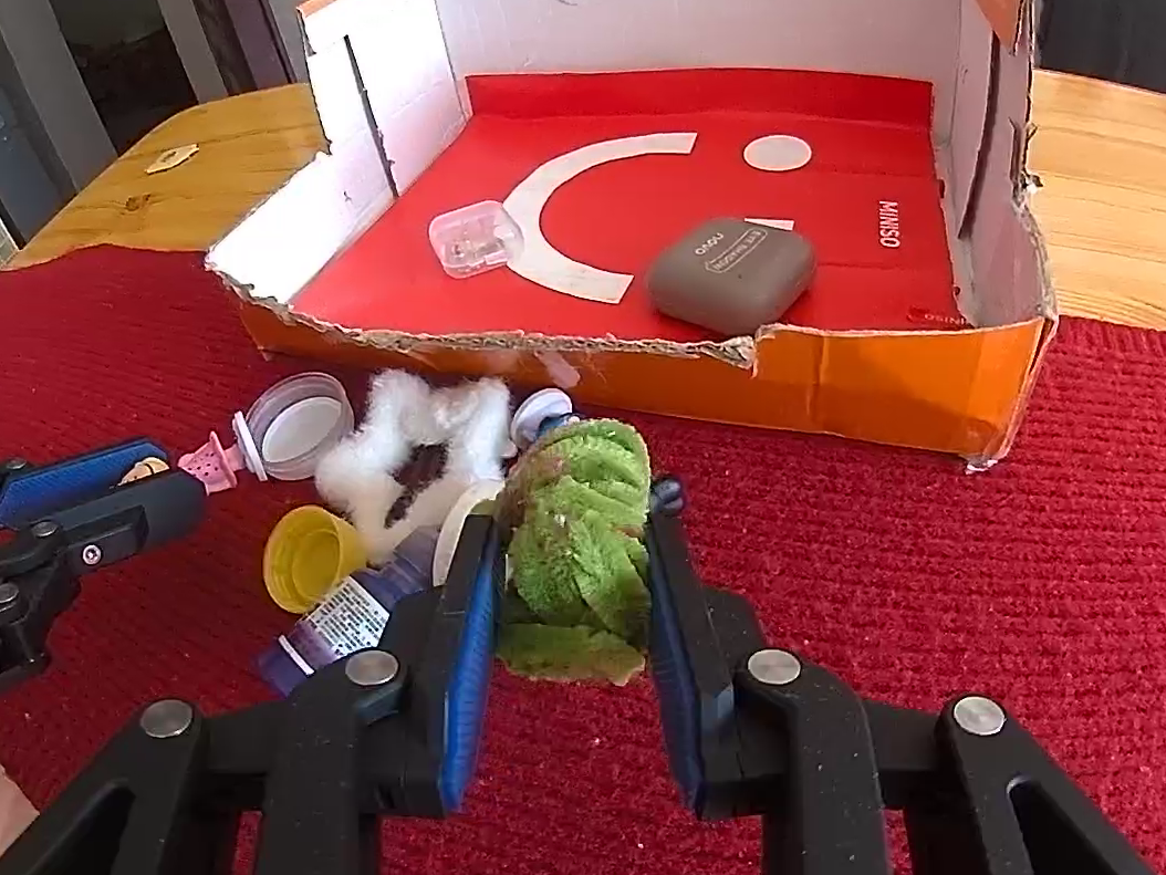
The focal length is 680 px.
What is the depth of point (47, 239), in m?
0.464
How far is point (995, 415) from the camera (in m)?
0.153
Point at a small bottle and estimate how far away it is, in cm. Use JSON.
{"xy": [346, 622], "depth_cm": 14.6}
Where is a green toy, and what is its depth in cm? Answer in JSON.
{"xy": [573, 502], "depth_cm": 10.8}
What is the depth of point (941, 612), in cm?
14.3
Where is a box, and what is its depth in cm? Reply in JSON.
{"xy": [592, 82], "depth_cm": 34.6}
